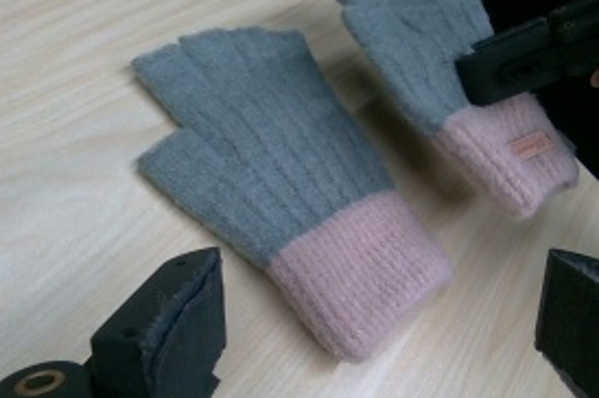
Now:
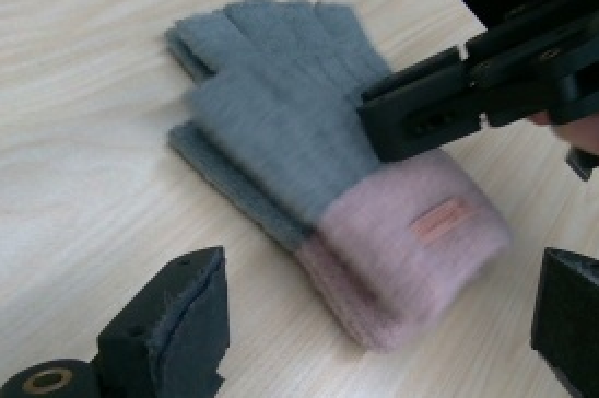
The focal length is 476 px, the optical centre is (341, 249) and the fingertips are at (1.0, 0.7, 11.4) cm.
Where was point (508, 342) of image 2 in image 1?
[485, 343]
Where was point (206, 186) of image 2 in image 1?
[176, 211]
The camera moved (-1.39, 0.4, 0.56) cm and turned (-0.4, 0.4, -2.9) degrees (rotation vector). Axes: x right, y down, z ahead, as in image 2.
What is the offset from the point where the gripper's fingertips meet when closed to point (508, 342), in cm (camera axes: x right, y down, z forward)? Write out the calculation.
Match in image 1: (485, 343)
Lens distortion: small
Without the rotation = (485, 343) rotated by (0.4, -0.4, 2.9) degrees = (476, 346)
Parallax in x = 476 - 508 = -32 px
Pixels from centre = 476 - 341 = 135 px
Depth = (focal length · move right - pixels from centre · move ahead) / parallax = (476 · (-1.39) - 135 · 0.56) / (-32) = (-661.64 - 75.6) / (-32) = -737.24 / (-32) = 23.0 cm
Right of the camera = (x - centre x) · depth / focal length = (508 - 341) · 23.0 / 476 = 8.1 cm
Down from the camera = (y - centre y) · depth / focal length = (342 - 249) · 23.0 / 476 = 4.5 cm
From the fingertips = (right, down, depth) - fingertips = (8.1, 4.5, 23.0) - (1.0, 0.7, 11.4) = (7.1, 3.8, 11.6) cm
If I closed now, would that point be between the fingertips? no
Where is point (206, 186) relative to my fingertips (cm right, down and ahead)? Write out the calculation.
Match in image 1: (176, 211)
Lens distortion: small
Without the rotation = (176, 211) rotated by (0.4, -0.4, 2.9) degrees = (174, 199)
Parallax in x = 174 - 206 = -32 px
Pixels from centre = 174 - 341 = -167 px
Depth = (focal length · move right - pixels from centre · move ahead) / parallax = (476 · (-1.39) - (-167) · 0.56) / (-32) = (-661.64 - (-93.52)) / (-32) = -568.12 / (-32) = 17.8 cm
Right of the camera = (x - centre x) · depth / focal length = (206 - 341) · 17.8 / 476 = -5.0 cm
Down from the camera = (y - centre y) · depth / focal length = (186 - 249) · 17.8 / 476 = -2.4 cm
From the fingertips = (right, down, depth) - fingertips = (-5.0, -2.4, 17.8) - (1.0, 0.7, 11.4) = (-6.0, -3.1, 6.4) cm
If I closed now, would that point be between the fingertips? no
